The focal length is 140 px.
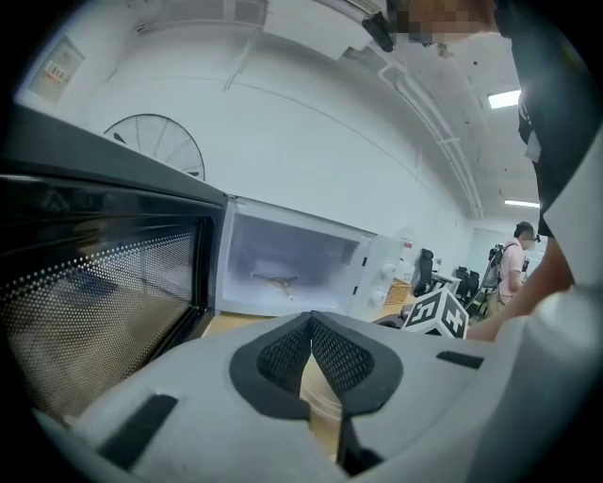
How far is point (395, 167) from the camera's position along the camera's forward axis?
1521mm

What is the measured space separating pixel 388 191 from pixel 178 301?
194.7 cm

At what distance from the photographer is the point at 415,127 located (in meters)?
1.542

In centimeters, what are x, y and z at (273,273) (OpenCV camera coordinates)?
(-10.9, 10.8, 47.8)

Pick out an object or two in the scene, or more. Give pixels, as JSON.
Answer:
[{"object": "person", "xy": [514, 268]}]

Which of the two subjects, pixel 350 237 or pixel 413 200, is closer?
pixel 350 237

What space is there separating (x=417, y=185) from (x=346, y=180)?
1365mm

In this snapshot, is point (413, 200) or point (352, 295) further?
point (413, 200)

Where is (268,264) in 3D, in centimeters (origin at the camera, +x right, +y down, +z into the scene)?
(-14.3, 8.7, 53.2)

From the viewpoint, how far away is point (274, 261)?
54.9cm

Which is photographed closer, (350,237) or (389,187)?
(350,237)

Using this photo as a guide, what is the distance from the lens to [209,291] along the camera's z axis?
209mm

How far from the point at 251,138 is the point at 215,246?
1.173 m

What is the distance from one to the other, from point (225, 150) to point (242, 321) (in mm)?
1202

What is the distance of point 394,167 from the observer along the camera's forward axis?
1.515m

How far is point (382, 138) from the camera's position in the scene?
4.547 ft

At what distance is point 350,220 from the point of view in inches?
55.39

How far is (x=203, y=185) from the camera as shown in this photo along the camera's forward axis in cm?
13.2
